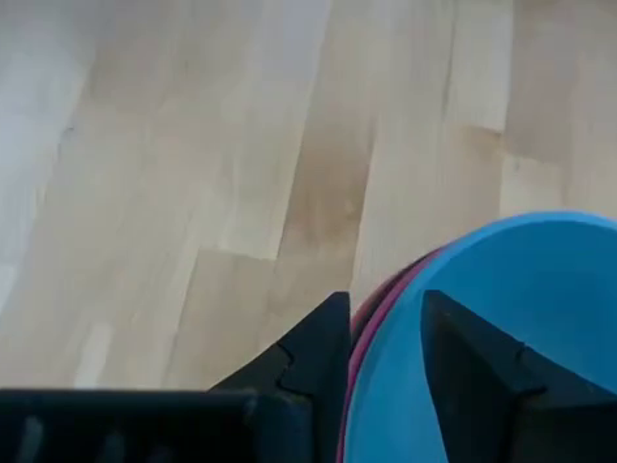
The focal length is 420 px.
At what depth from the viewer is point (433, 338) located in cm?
9.1

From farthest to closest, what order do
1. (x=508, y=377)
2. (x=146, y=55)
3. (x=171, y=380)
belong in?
(x=146, y=55), (x=171, y=380), (x=508, y=377)

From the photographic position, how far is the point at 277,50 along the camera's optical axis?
0.978 feet

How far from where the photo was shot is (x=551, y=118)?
0.298 metres

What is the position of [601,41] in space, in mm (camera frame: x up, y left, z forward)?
(154, -236, 318)

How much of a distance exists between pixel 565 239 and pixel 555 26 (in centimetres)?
25.8

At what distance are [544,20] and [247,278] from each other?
30.5 centimetres

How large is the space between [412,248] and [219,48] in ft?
0.617

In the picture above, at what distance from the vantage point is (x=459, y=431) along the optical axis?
0.077 m

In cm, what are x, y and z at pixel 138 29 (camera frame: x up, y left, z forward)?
(13.6, 11.3, 29.6)

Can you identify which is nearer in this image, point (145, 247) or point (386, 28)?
point (145, 247)

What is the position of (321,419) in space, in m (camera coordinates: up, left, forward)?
(-0.027, -0.002, 0.060)

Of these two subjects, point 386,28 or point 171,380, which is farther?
point 386,28

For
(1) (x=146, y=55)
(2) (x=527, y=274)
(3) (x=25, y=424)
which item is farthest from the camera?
(1) (x=146, y=55)

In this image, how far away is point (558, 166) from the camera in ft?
0.947

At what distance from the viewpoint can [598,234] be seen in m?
0.146

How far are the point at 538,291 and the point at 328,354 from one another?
0.126 m

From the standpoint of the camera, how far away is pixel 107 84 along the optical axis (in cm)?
28.4

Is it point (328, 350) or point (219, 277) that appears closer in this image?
point (328, 350)

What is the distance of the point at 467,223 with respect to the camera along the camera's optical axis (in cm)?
27.4

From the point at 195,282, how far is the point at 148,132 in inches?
3.99

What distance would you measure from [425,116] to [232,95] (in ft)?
0.436

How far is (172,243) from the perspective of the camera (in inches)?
10.28
